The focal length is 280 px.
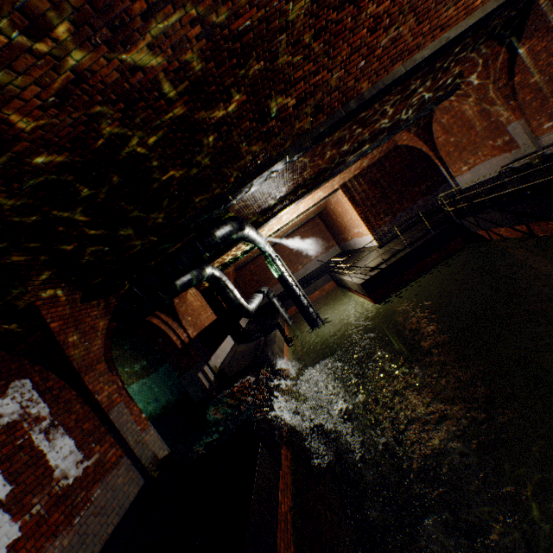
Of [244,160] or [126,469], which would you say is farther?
[126,469]

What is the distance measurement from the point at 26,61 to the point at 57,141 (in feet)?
2.78

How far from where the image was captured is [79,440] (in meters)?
4.91

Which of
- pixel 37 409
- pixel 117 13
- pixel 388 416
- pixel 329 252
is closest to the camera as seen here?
pixel 117 13

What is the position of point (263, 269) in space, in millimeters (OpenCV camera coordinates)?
(-1215, -667, 25094)

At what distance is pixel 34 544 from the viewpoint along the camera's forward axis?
3635 mm

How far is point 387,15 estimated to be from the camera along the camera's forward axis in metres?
3.71

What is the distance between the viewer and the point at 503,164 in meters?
11.2

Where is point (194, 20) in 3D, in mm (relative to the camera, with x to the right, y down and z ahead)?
(-656, -2059, 2223)

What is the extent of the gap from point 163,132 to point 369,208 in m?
13.2

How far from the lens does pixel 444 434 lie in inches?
378

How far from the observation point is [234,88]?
326cm

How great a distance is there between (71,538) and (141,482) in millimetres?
1507

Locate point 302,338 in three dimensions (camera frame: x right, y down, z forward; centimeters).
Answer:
(190, 445, 1992)

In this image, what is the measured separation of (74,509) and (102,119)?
550 cm

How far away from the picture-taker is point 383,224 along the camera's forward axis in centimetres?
1467

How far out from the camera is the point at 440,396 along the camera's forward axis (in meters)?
10.9

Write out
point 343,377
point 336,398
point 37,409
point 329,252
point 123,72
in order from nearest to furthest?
1. point 123,72
2. point 37,409
3. point 336,398
4. point 343,377
5. point 329,252

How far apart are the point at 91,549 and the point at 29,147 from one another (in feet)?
18.1

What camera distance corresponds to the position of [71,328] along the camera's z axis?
5.21 metres

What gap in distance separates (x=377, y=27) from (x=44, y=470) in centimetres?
803

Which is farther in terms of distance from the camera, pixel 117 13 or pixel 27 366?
pixel 27 366

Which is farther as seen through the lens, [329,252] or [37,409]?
[329,252]
